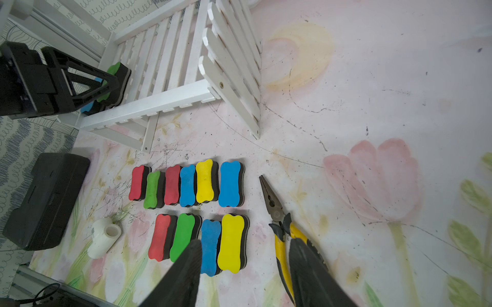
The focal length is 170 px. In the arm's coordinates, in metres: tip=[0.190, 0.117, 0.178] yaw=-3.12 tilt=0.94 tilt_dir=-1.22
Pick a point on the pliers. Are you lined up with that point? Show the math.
Pliers: at (282, 225)
Going straight down, the gripper lands at: (293, 237)
Offset right in the image ≈ -0.011 m
Offset up in the image ≈ 0.014 m
Image right, in the arm's axes = (cos(yaw), sin(yaw)) = (cos(-3.12), sin(-3.12)) = (-1.000, -0.022)
Image up, in the arm's axes = (-sin(yaw), cos(yaw)) = (0.022, -1.000)
Move = offset right × image right + offset up × image up = -0.011 × (-1.000, -0.022) + 0.014 × (0.022, -1.000) = (0.011, -0.014) m
New position = tip + move = (0.190, 0.117) + (0.011, -0.014) = (0.201, 0.103) m
Distance to move = √(0.011² + (-0.014)²) = 0.018 m
Lined up (within 0.02 m)? 0.018 < 0.02, so yes
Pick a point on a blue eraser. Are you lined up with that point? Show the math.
Blue eraser: at (211, 226)
Going straight down, the gripper lands at: (293, 237)
Offset right in the image ≈ -0.124 m
Offset up in the image ≈ 0.013 m
Image right, in the arm's axes = (cos(yaw), sin(yaw)) = (cos(-3.12), sin(-3.12)) = (-1.000, -0.022)
Image up, in the arm's axes = (-sin(yaw), cos(yaw)) = (0.022, -1.000)
Move = offset right × image right + offset up × image up = -0.124 × (-1.000, -0.022) + 0.013 × (0.022, -1.000) = (0.124, -0.010) m
New position = tip + move = (0.190, 0.117) + (0.124, -0.010) = (0.314, 0.107) m
Distance to move = √(0.124² + (-0.010)²) = 0.124 m
Lined up (within 0.02 m)? 0.124 ≥ 0.02, so no
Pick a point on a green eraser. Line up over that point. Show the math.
Green eraser: at (156, 178)
Going straight down, the gripper lands at: (293, 237)
Offset right in the image ≈ -0.265 m
Offset up in the image ≈ 0.099 m
Image right, in the arm's axes = (cos(yaw), sin(yaw)) = (cos(-3.12), sin(-3.12)) = (-1.000, -0.022)
Image up, in the arm's axes = (-sin(yaw), cos(yaw)) = (0.022, -1.000)
Move = offset right × image right + offset up × image up = -0.265 × (-1.000, -0.022) + 0.099 × (0.022, -1.000) = (0.267, -0.093) m
New position = tip + move = (0.190, 0.117) + (0.267, -0.093) = (0.457, 0.024) m
Distance to move = √(0.267² + (-0.093)²) = 0.283 m
Lined up before moving (within 0.02 m)? 0.283 ≥ 0.02, so no
